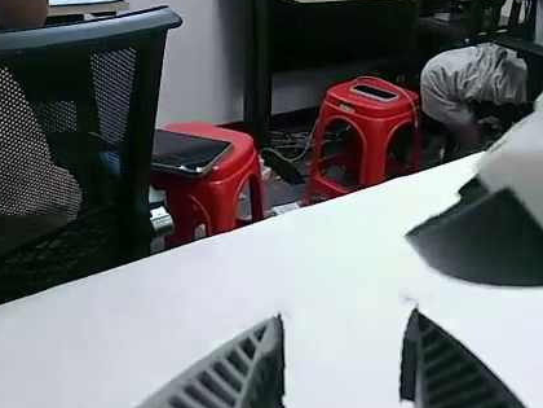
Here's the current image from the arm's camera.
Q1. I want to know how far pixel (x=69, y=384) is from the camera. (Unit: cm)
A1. 39.2cm.

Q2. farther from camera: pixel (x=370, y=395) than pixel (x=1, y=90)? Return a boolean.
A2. False

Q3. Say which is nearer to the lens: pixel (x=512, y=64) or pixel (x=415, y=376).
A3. Pixel (x=415, y=376).

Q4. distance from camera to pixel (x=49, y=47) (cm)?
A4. 61.1cm.

